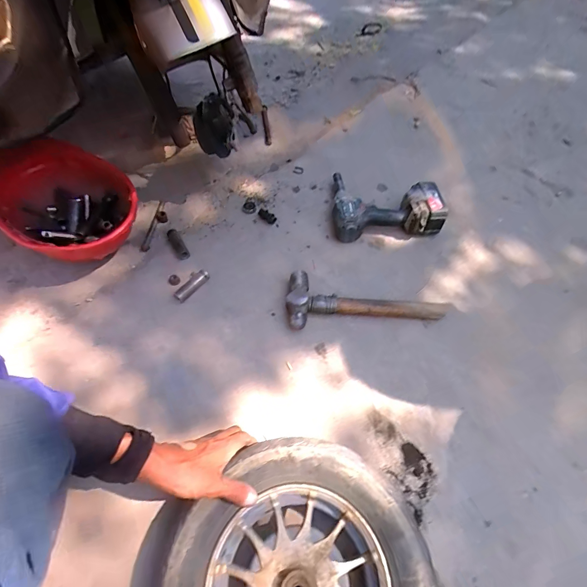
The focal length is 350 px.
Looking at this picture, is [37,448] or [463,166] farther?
[463,166]

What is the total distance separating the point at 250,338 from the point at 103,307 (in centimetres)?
28.5

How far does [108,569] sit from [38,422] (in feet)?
1.205

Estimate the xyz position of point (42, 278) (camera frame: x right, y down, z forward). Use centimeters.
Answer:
(-49.7, -3.0, 69.1)

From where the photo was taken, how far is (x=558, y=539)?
50.0 centimetres

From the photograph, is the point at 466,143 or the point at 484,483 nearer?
the point at 484,483

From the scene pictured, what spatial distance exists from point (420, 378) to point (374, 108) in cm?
82.9

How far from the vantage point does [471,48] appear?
4.247 feet

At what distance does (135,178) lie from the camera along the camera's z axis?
82.6 centimetres

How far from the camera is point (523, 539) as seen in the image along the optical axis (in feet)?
1.641

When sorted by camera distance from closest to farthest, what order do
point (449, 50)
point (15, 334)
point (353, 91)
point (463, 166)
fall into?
point (15, 334), point (463, 166), point (353, 91), point (449, 50)

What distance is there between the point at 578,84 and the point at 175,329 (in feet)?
4.946

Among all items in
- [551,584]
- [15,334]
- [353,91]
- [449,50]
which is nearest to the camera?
[551,584]

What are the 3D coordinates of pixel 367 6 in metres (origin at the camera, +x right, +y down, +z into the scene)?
(0.317, -1.227, 1.491)

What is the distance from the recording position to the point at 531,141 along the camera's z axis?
98.7 centimetres

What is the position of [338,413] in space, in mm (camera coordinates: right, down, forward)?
(75, 201, 583)

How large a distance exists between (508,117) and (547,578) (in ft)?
3.665

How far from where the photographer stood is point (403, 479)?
0.534 metres

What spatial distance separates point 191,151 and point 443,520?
3.111 ft

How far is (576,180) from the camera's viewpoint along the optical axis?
0.914m

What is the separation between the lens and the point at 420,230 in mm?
768

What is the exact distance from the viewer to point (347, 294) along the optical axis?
693 mm

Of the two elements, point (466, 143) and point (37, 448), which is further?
point (466, 143)
